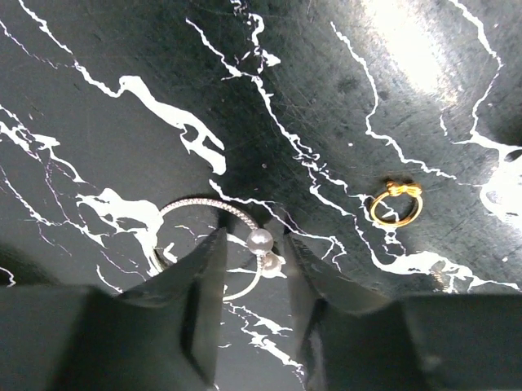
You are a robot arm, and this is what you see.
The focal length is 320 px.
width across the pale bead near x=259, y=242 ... 1.1 cm
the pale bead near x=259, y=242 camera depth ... 13.8 cm
